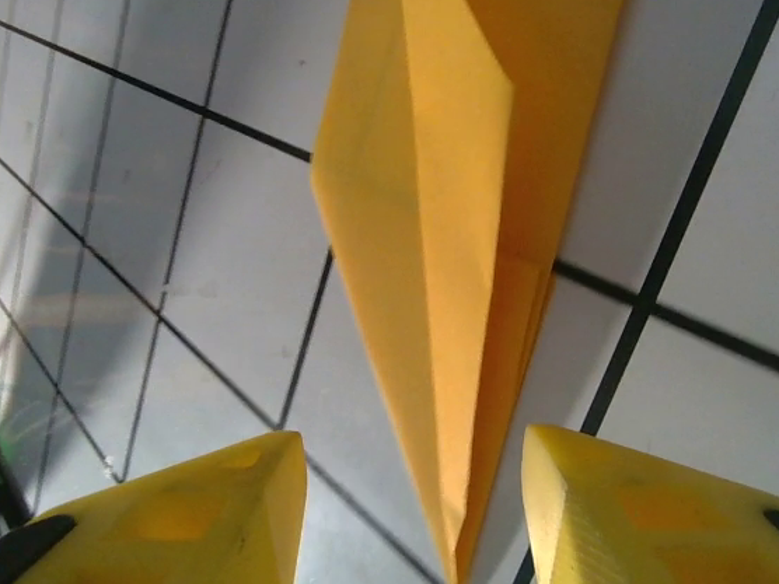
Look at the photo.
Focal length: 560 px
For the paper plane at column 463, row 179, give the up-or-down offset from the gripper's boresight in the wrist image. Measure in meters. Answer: up by 0.023 meters
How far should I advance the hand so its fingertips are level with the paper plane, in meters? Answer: ~0.076 meters
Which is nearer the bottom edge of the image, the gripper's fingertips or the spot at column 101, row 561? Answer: the spot at column 101, row 561
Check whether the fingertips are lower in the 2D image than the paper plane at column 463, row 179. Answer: yes
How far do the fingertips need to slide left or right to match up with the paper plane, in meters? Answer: right by 0.015 meters
